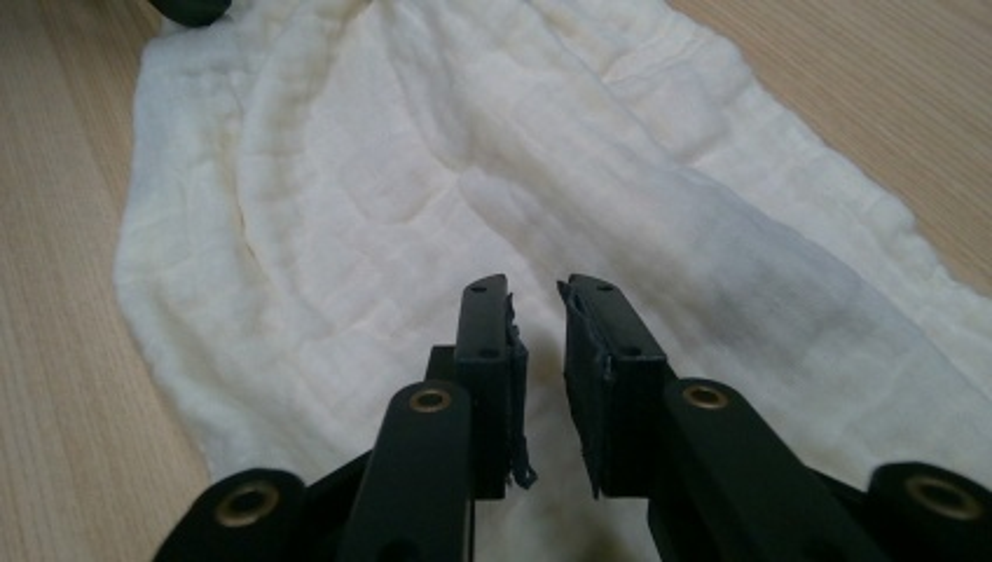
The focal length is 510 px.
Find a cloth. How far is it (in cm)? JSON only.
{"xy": [469, 153], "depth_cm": 14.6}
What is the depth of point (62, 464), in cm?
11.4
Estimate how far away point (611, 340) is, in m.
0.074
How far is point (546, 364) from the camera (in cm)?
11.6
